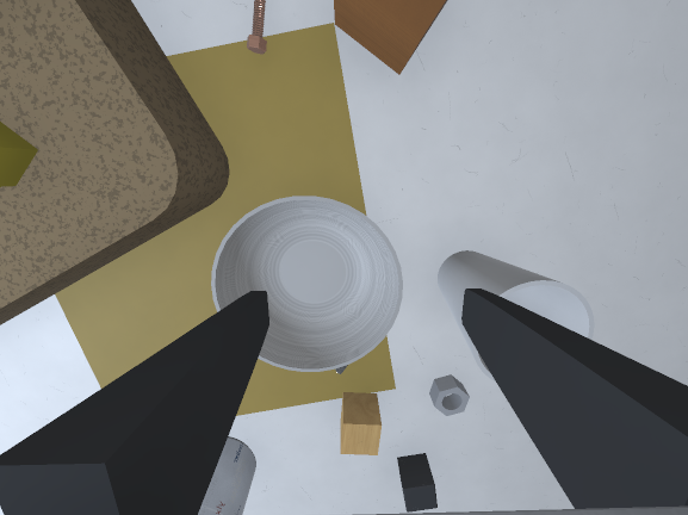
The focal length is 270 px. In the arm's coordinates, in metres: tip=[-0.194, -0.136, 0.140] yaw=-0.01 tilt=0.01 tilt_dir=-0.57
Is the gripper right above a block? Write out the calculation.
Block: pixel (417, 483)
Spot straight below the gripper: (355, 243)
Error right in the image ~ 0.064 m
Error up in the image ~ -0.256 m
Image right, in the arm's axes = (cos(yaw), sin(yaw)) = (cos(-0.01), sin(-0.01)) = (1.000, -0.010)
Image up, in the arm's axes = (-sin(yaw), cos(yaw)) = (0.010, 1.000)
Move = error right * image right + error up * image up = 0.064 * (1.000, -0.010) + (-0.256) * (0.010, 1.000) = (0.061, -0.257) m
Goal = tip + move = (-0.194, -0.136) + (0.061, -0.257) = (-0.133, -0.393) m
Length of the move = sqrt(0.061**2 + (-0.257)**2) = 0.264 m
Lined up (within 0.02 m)? 0.264 >= 0.02, so no
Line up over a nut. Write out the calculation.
Nut: pixel (452, 399)
Spot straight below the gripper: (355, 243)
Error right in the image ~ 0.103 m
Error up in the image ~ -0.174 m
Image right, in the arm's axes = (cos(yaw), sin(yaw)) = (cos(-0.01), sin(-0.01)) = (1.000, -0.010)
Image up, in the arm's axes = (-sin(yaw), cos(yaw)) = (0.010, 1.000)
Move = error right * image right + error up * image up = 0.103 * (1.000, -0.010) + (-0.174) * (0.010, 1.000) = (0.101, -0.175) m
Goal = tip + move = (-0.194, -0.136) + (0.101, -0.175) = (-0.093, -0.311) m
Length of the move = sqrt(0.101**2 + (-0.175)**2) = 0.202 m
Lined up before moving (within 0.02 m)? 0.202 >= 0.02, so no
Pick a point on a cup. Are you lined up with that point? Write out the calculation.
Cup: pixel (507, 281)
Spot straight below the gripper: (355, 243)
Error right in the image ~ 0.090 m
Error up in the image ~ -0.004 m
Image right, in the arm's axes = (cos(yaw), sin(yaw)) = (cos(-0.01), sin(-0.01)) = (1.000, -0.010)
Image up, in the arm's axes = (-sin(yaw), cos(yaw)) = (0.010, 1.000)
Move = error right * image right + error up * image up = 0.090 * (1.000, -0.010) + (-0.004) * (0.010, 1.000) = (0.090, -0.005) m
Goal = tip + move = (-0.194, -0.136) + (0.090, -0.005) = (-0.104, -0.141) m
Length of the move = sqrt(0.090**2 + (-0.005)**2) = 0.090 m
Lined up (within 0.02 m)? 0.090 >= 0.02, so no
